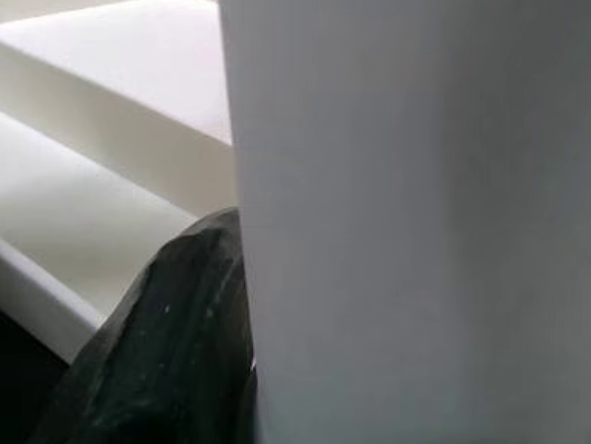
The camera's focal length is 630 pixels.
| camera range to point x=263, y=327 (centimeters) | 6.2 |
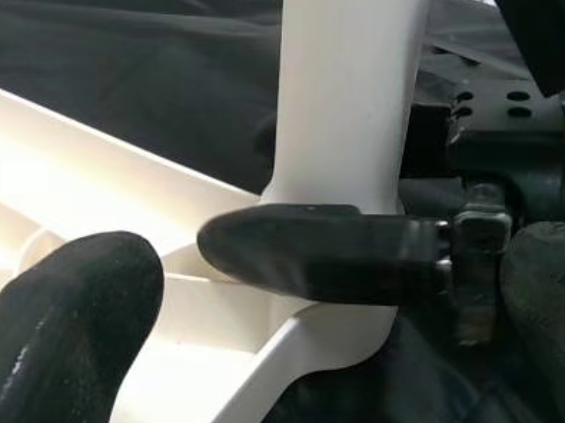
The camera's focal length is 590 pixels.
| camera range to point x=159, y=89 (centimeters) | 29.9 |
